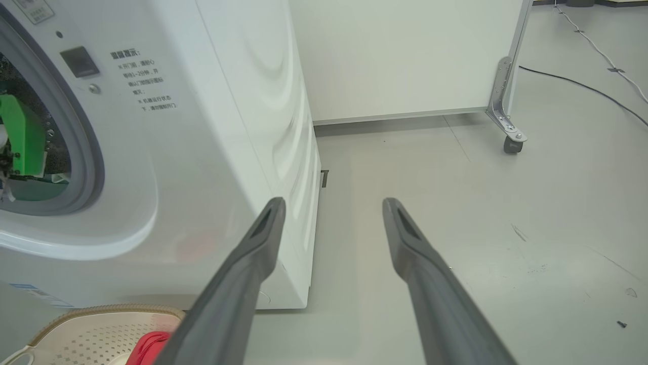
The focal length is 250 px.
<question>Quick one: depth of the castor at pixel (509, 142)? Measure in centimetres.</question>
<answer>74.5 centimetres</answer>
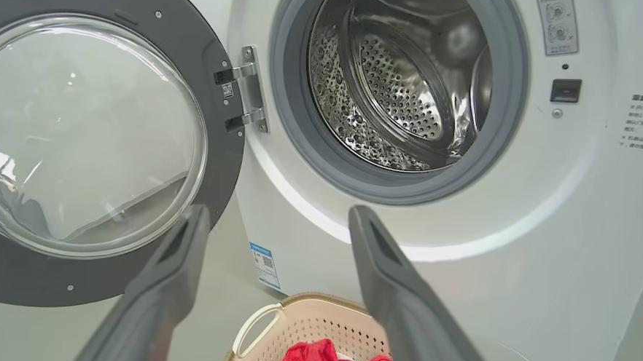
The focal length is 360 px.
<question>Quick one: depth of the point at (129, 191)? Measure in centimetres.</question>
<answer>43.9 centimetres</answer>
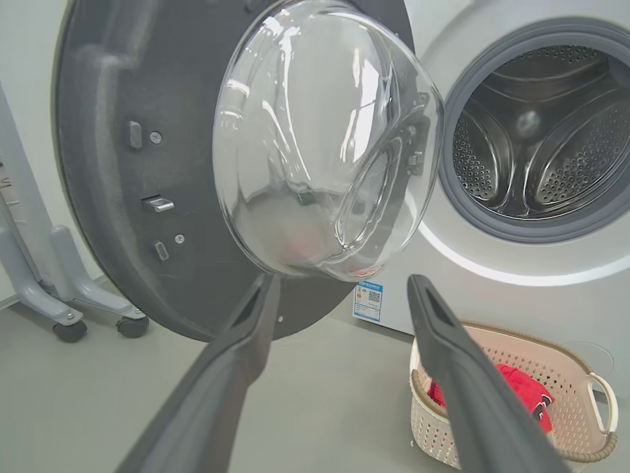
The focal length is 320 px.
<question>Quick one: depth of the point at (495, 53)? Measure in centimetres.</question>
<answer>47.2 centimetres</answer>
